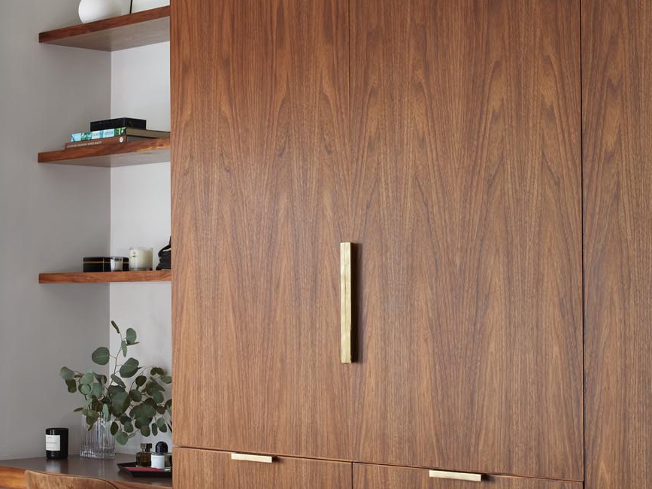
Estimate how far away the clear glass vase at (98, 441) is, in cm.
430.5
